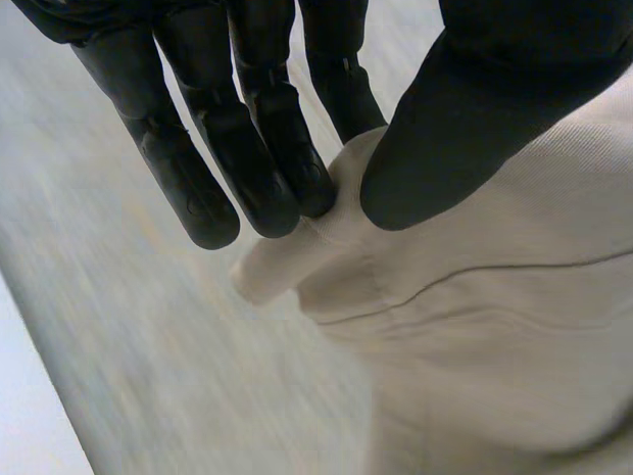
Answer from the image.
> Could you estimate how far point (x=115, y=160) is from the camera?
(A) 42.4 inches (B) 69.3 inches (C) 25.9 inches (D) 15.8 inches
(C) 25.9 inches
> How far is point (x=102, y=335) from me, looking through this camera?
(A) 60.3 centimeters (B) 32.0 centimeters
(A) 60.3 centimeters
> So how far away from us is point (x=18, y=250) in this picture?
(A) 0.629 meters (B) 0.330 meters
(A) 0.629 meters
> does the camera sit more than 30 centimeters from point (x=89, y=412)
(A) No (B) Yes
(B) Yes
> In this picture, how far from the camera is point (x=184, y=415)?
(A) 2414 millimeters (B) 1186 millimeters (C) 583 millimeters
(C) 583 millimeters
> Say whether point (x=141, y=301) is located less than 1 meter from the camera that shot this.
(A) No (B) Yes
(B) Yes
